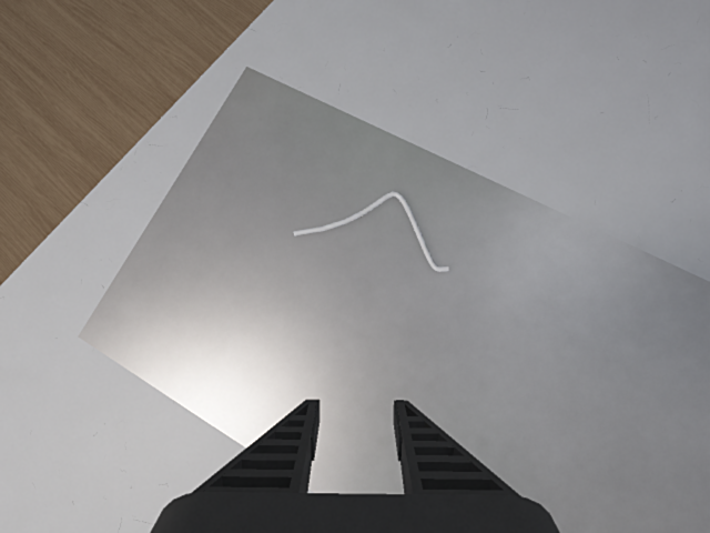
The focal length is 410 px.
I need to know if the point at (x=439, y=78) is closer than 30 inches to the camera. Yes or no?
yes

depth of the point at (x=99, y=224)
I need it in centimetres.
About 45.0 centimetres.

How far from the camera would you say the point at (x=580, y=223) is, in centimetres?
Depth: 39.7 centimetres.

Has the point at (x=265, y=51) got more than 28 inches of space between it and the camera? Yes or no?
no

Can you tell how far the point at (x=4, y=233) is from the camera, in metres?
1.154 metres from the camera.

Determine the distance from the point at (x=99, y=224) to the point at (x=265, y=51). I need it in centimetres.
Estimated: 26.7 centimetres.

